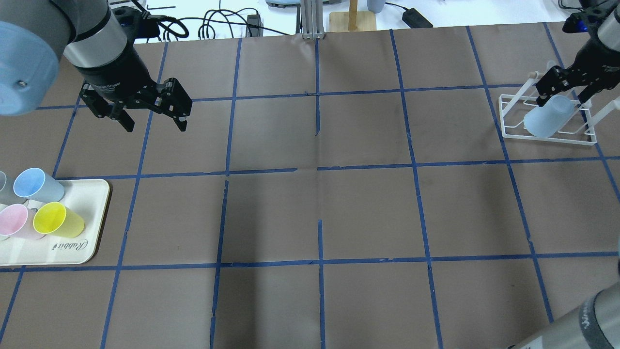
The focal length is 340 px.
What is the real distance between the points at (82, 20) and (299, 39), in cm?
78.1
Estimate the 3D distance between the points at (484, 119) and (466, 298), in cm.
47.0
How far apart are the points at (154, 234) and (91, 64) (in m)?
0.52
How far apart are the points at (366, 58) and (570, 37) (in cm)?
62.3
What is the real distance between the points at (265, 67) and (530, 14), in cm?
92.6
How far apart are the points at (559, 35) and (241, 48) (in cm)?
97.9
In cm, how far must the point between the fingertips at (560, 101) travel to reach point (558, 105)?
1.1
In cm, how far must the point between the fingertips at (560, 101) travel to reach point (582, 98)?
4.4
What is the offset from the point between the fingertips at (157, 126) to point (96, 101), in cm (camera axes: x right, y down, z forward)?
-6.1, -2.8, -6.8
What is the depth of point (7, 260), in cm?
82.7
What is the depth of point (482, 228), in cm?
79.8
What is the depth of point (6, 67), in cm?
26.1
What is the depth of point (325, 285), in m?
0.77
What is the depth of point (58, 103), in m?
1.03
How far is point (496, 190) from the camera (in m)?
0.83
